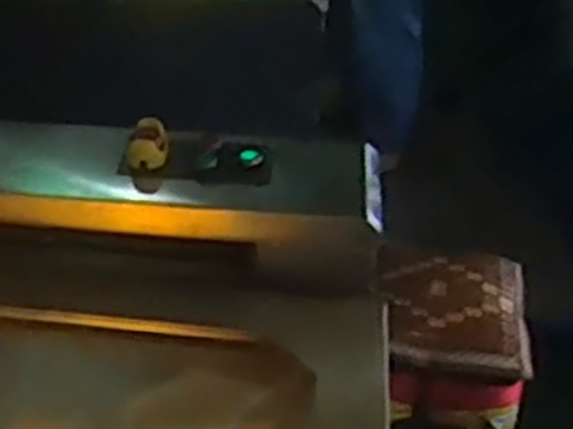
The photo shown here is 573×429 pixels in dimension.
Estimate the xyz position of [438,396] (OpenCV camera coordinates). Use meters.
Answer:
(0.265, 0.323, 1.759)

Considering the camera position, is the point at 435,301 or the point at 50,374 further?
the point at 435,301

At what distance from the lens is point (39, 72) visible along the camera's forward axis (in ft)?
6.265

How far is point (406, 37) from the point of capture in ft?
9.218

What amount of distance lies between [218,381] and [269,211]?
0.214 meters

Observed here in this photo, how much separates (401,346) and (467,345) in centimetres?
11.4

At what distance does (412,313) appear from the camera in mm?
1761

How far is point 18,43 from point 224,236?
36.44 inches

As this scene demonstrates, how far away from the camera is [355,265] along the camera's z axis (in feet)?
3.672

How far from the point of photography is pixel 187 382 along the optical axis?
1.152 meters

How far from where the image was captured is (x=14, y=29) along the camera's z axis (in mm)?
1834

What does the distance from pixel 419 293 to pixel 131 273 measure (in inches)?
30.95

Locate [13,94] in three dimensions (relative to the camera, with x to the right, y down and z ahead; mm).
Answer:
(-556, -244, 1842)

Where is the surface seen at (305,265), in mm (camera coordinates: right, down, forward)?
(21, 60, 1136)

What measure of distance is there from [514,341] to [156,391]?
31.88 inches

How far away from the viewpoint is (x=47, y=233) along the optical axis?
3.807ft

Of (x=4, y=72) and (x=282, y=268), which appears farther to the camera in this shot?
(x=4, y=72)

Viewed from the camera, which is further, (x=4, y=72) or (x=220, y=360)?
(x=4, y=72)

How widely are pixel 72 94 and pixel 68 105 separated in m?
0.031

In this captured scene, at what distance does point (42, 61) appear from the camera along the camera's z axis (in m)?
1.915

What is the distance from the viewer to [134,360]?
1149 mm
